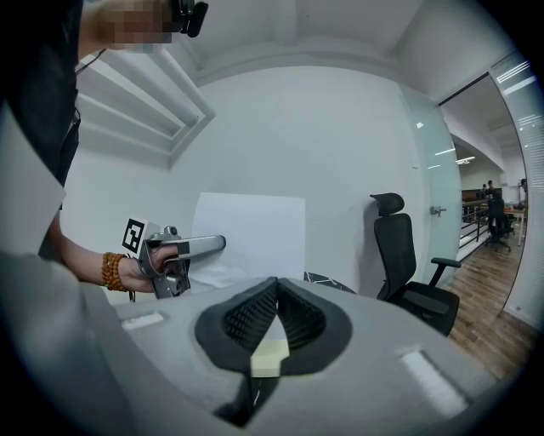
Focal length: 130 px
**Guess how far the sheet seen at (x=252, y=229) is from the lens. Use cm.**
about 21.9cm

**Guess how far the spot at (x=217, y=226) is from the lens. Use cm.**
about 22.3cm

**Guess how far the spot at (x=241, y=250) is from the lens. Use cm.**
about 21.4cm

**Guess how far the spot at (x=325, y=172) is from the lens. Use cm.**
about 93.3cm

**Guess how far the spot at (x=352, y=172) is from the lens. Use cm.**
about 91.0cm

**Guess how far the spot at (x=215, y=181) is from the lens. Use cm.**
about 102.4cm

